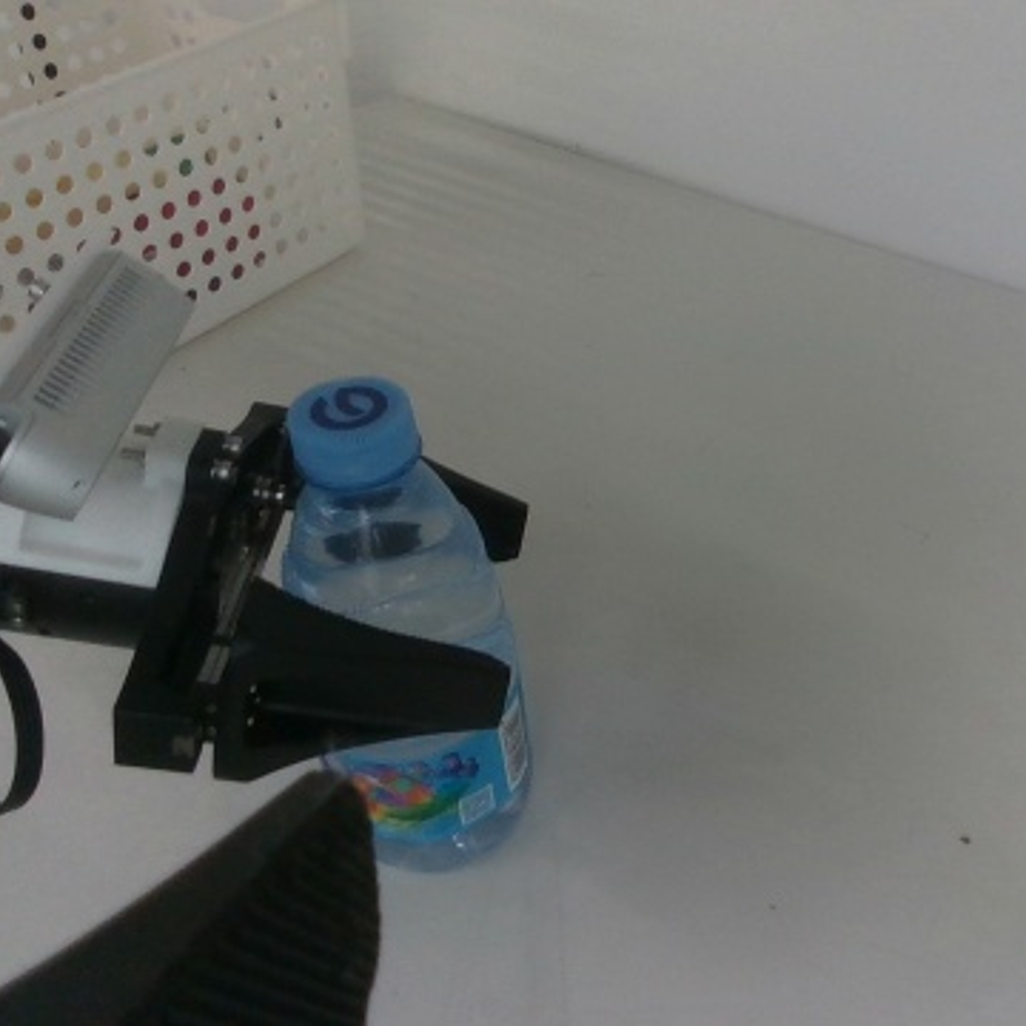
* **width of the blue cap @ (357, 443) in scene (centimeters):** 3
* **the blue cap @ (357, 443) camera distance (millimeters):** 313
